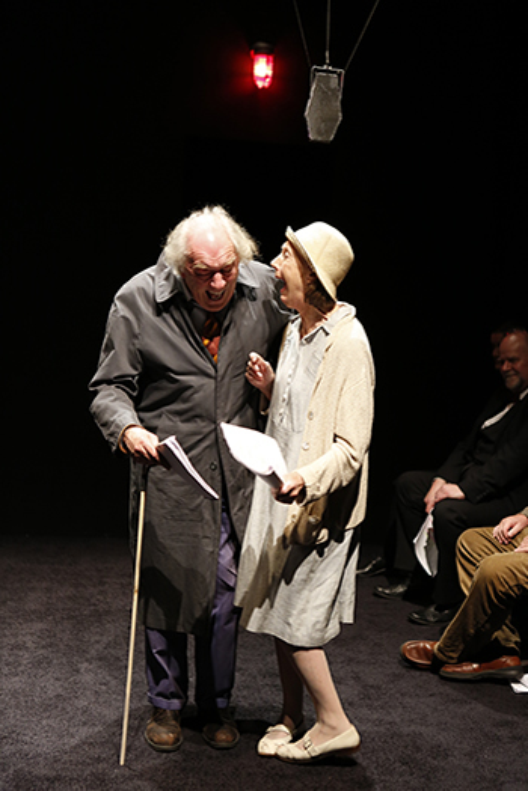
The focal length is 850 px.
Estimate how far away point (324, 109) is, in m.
3.58
